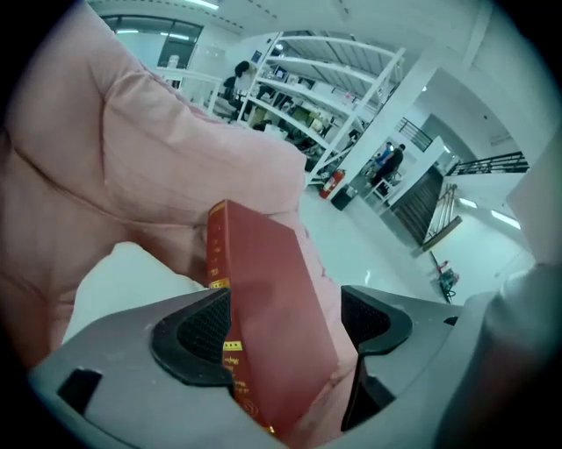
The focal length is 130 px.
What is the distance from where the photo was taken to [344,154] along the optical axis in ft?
4.931

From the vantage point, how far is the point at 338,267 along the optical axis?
1080mm

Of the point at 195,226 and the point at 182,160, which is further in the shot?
the point at 195,226

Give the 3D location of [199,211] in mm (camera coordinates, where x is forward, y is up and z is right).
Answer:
(185, 19, -128)

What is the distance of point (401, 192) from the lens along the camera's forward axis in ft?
8.174

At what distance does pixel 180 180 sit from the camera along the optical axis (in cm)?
14.2

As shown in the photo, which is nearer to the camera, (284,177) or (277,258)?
(277,258)

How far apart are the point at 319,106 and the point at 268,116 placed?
81.6 cm

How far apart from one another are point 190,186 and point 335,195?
1.832 m

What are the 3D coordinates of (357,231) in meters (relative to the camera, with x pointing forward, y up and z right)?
(1.630, -0.095, 0.996)

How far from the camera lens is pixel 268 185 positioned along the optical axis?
251 mm

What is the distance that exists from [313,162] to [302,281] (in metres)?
1.634

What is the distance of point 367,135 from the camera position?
125.1 cm

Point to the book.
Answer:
[262, 288]

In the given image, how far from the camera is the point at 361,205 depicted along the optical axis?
166.3 cm

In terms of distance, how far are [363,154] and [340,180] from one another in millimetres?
436

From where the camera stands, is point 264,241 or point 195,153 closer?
point 195,153

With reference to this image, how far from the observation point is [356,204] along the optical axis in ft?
5.594
